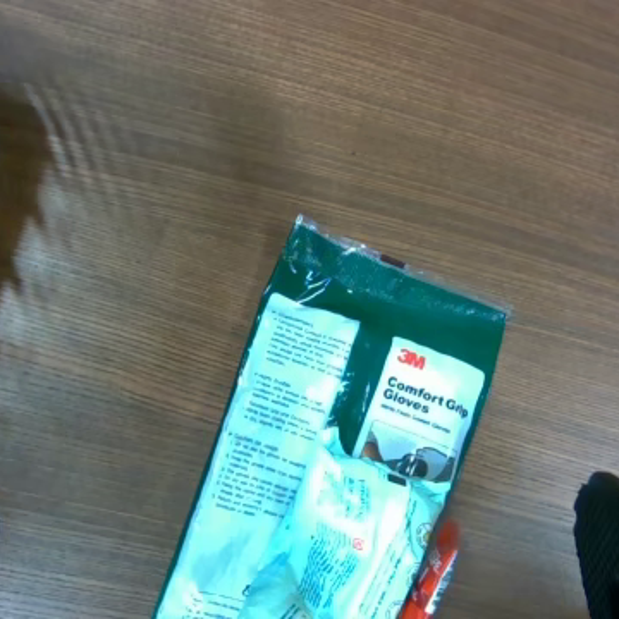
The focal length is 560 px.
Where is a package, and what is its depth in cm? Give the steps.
Position in the image: (367, 363)
Edges: (225, 416), (446, 492)
Size in the image = sqrt((446 - 225)^2 + (492 - 416)^2) = 234 px
Real size: about 12.4 cm
Distance from the camera = focal length * real size / size in the image = 560 * 12.4 / 234 = 29.7 cm
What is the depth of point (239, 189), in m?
0.32
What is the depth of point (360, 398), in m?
0.30
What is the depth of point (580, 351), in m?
0.34
